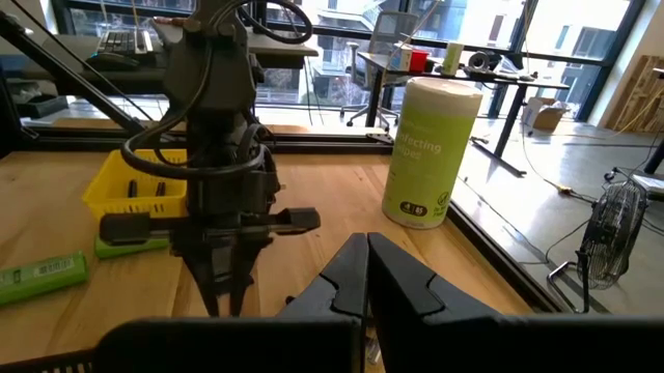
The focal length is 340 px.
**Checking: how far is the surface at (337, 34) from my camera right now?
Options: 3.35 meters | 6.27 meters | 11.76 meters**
3.35 meters

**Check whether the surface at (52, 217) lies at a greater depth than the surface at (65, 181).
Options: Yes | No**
No

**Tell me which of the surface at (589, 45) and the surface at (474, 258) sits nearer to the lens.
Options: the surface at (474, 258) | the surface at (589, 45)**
the surface at (474, 258)

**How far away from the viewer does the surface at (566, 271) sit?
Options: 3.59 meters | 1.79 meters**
1.79 meters

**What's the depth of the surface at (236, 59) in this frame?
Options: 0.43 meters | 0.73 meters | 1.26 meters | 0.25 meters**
0.25 meters

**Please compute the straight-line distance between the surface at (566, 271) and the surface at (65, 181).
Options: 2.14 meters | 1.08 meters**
2.14 meters

